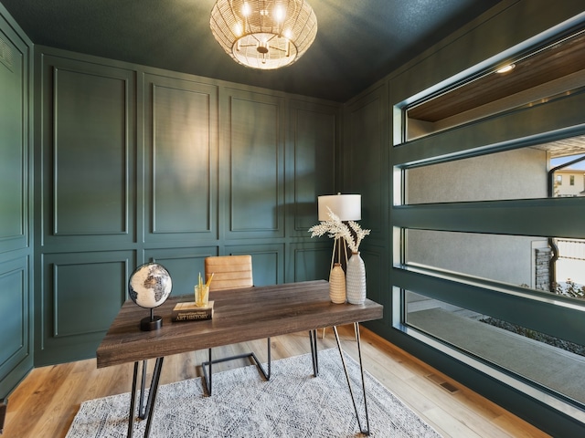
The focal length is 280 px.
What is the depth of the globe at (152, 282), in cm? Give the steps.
Edge pixels: (150, 262), (150, 308)
Physical size ≈ 20.9 cm
Apparent size = 308 - 262 = 46 px
Depth = focal length · physical size / apparent size = 280 · 20.9 / 46 = 127.2 cm
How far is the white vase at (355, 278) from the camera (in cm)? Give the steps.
Edge pixels: (357, 252), (357, 305)
Physical size ≈ 30.6 cm
Apparent size = 305 - 252 = 53 px
Depth = focal length · physical size / apparent size = 280 · 30.6 / 53 = 161.7 cm
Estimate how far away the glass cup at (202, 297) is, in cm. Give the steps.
Edge pixels: (202, 284), (202, 307)
Physical size ≈ 12.0 cm
Apparent size = 307 - 284 = 23 px
Depth = focal length · physical size / apparent size = 280 · 12.0 / 23 = 146.1 cm
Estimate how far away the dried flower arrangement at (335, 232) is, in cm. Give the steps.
Edge pixels: (311, 227), (358, 252)
Physical size ≈ 31.6 cm
Apparent size = √((358 - 311)² + (252 - 227)²) = 53 px
Depth = focal length · physical size / apparent size = 280 · 31.6 / 53 = 166.9 cm
